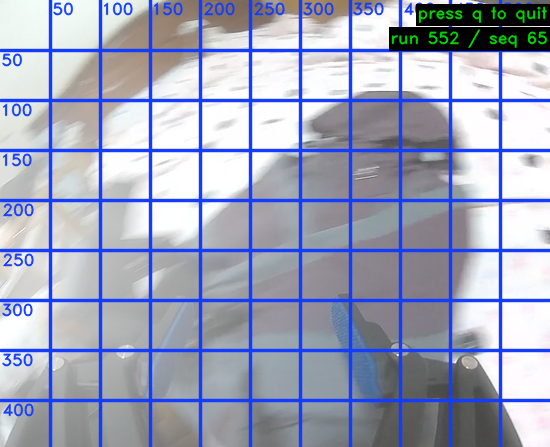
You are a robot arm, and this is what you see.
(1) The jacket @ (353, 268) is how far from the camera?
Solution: Roughly 216 millimeters.
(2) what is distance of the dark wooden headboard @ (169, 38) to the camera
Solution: Roughly 1102 millimeters.
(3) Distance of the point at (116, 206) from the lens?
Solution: Roughly 149 millimeters.
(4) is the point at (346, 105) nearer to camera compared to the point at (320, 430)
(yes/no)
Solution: No.
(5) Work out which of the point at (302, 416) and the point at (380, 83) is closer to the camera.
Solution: The point at (302, 416).
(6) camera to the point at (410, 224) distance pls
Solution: Roughly 216 millimeters.
